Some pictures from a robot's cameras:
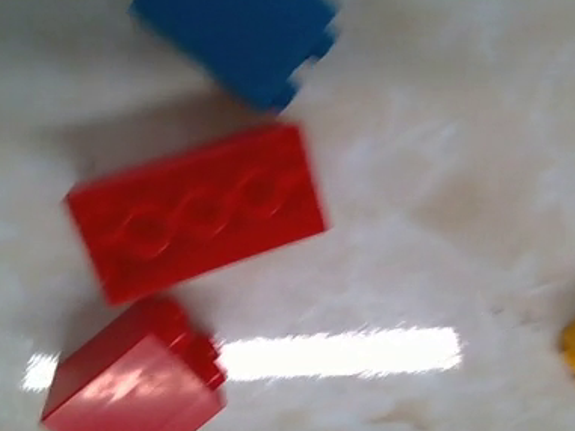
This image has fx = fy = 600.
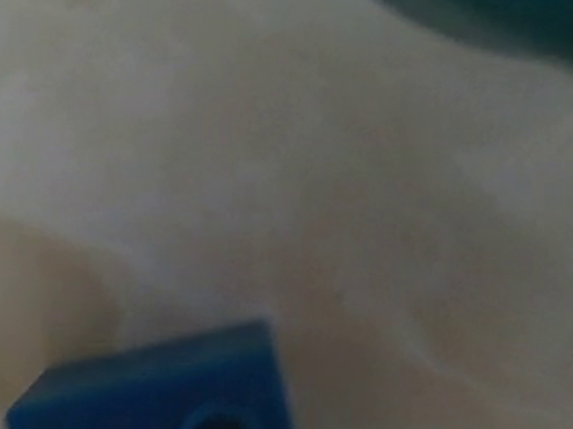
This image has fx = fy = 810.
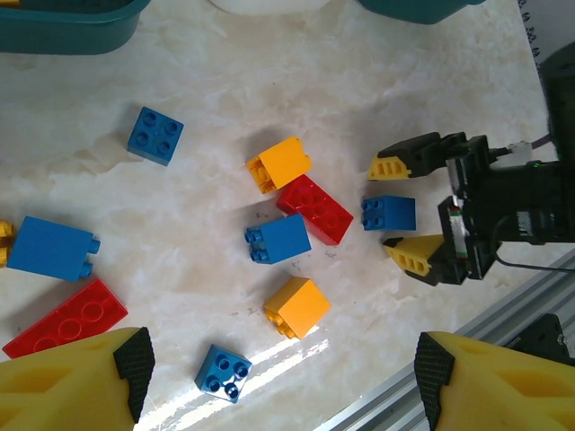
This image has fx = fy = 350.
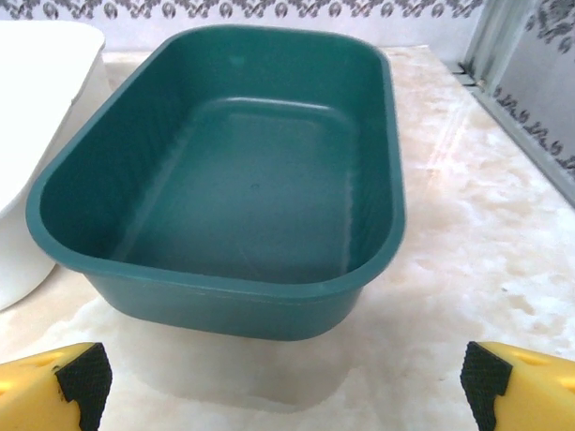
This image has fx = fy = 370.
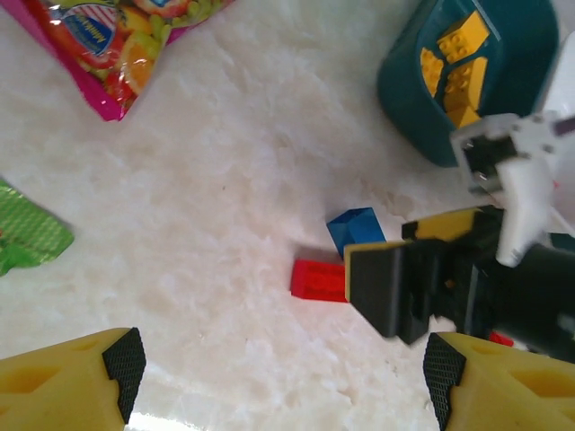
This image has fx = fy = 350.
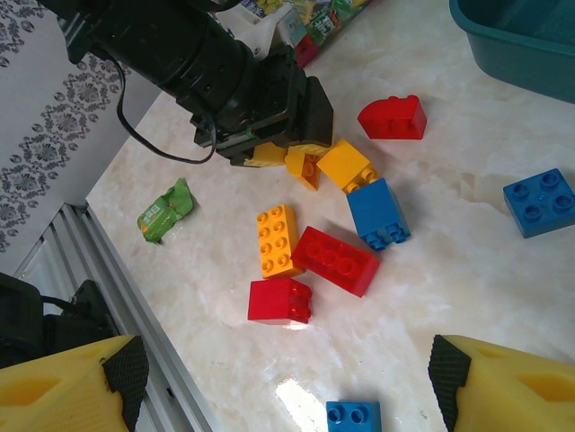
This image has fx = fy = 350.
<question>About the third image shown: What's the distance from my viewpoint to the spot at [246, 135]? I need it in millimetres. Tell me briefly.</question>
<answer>The depth of the spot at [246, 135] is 309 mm.</answer>
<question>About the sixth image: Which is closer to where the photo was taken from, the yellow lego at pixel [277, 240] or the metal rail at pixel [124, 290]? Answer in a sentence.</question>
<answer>Of the two, the yellow lego at pixel [277, 240] and the metal rail at pixel [124, 290], the one nearest the camera is the yellow lego.</answer>
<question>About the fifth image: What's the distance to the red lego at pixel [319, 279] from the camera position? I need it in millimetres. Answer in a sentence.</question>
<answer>Relative to the camera, the red lego at pixel [319, 279] sits at a depth of 294 mm.</answer>
